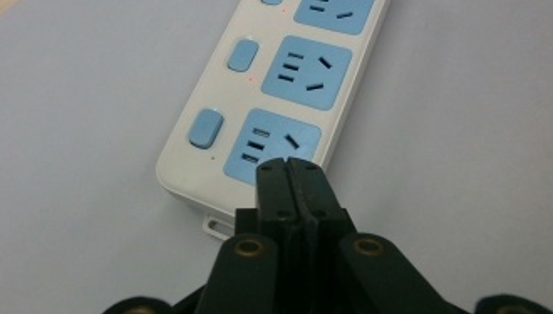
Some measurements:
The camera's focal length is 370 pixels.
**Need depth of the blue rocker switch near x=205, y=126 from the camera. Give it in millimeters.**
164 mm

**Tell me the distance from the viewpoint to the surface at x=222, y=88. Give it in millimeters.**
173 mm

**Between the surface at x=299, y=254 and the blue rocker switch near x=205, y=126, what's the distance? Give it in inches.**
3.9 in

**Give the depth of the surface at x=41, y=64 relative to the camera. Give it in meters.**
0.235 m

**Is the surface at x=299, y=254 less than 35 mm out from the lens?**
no

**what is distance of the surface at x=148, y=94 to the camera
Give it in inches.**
8.4 in

